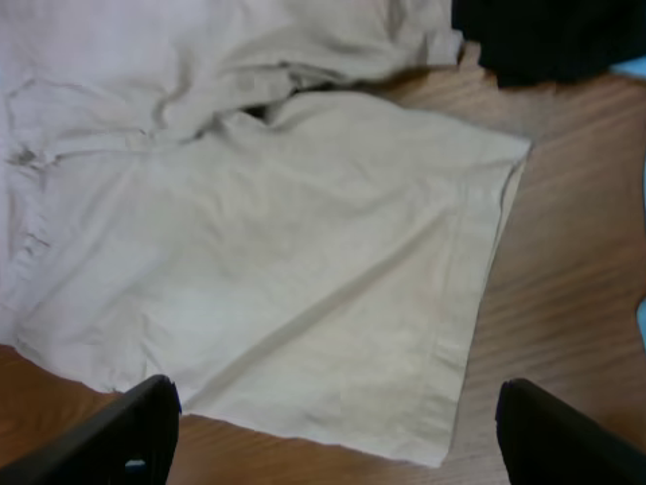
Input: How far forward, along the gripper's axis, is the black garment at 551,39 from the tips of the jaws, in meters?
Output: ~0.23 meters
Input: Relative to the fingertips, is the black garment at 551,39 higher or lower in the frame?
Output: Higher
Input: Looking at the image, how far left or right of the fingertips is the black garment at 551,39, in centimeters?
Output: Right: 13 centimeters
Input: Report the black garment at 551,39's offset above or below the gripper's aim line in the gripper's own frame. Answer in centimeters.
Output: Up: 7 centimeters
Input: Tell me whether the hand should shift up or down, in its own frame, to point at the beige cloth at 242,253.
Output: Down
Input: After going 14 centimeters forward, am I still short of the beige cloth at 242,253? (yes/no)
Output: Yes
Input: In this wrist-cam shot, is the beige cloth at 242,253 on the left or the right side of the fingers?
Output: Left
